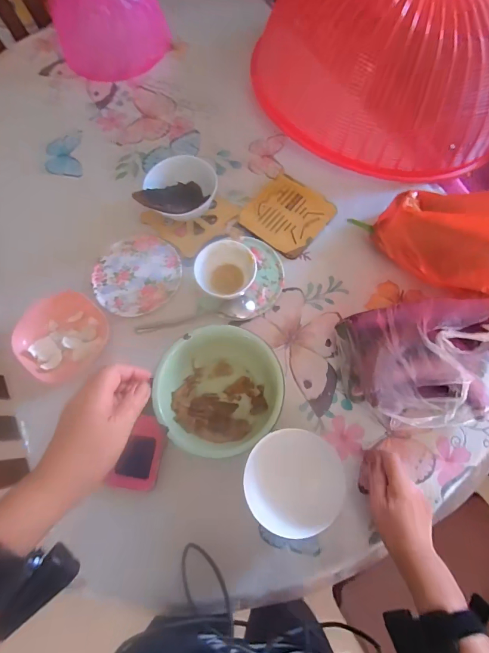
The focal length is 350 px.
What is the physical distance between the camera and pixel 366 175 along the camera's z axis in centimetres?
70.6

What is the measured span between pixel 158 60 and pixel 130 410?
3.106 feet

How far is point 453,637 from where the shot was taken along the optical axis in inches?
14.19

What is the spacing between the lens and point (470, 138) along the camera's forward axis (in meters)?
0.68

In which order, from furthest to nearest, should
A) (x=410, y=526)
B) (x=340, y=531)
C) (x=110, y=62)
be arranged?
(x=110, y=62), (x=340, y=531), (x=410, y=526)

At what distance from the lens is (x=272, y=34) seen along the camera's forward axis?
2.393 ft

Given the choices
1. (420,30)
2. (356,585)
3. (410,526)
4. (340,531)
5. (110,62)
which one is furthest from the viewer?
(110,62)

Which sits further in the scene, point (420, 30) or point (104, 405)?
point (420, 30)

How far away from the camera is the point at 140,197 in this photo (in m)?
0.61

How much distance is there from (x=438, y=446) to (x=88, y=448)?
1.618 ft

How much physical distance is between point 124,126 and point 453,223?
717mm

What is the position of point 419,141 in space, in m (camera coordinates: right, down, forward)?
(0.327, -0.345, 0.663)

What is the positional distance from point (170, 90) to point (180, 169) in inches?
13.03

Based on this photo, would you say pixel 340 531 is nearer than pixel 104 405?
No

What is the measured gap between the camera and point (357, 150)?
2.215ft

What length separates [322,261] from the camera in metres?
0.65

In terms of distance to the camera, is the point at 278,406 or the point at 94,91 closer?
the point at 278,406

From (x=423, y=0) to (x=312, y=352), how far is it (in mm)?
613

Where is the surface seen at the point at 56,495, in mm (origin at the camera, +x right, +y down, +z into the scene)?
(-157, 141, 296)

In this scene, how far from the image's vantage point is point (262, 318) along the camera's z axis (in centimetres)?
61.5

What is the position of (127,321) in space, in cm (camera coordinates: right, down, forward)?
(-20.4, -0.9, 61.7)

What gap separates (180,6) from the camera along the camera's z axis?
0.94m

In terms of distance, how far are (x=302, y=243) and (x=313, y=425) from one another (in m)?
0.33
